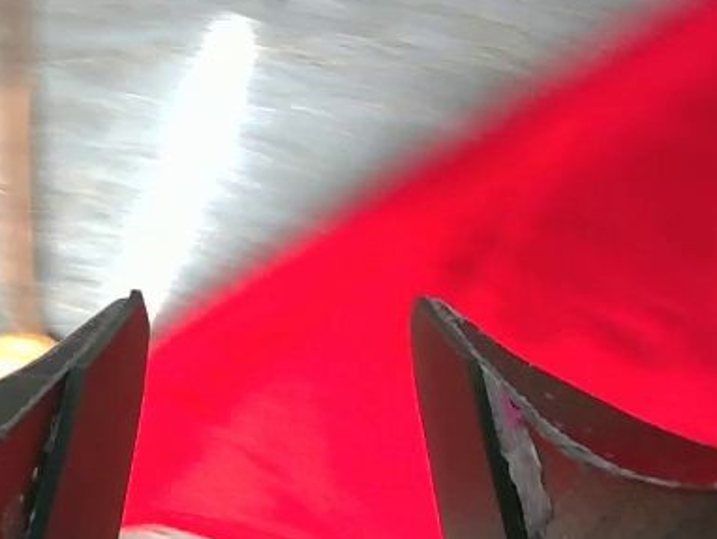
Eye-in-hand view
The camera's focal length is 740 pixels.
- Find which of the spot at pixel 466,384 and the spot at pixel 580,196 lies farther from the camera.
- The spot at pixel 580,196
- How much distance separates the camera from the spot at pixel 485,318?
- 9.8in
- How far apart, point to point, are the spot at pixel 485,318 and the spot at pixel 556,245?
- 1.3in
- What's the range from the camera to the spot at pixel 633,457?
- 3.0in
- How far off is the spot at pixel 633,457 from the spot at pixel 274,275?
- 7.3in
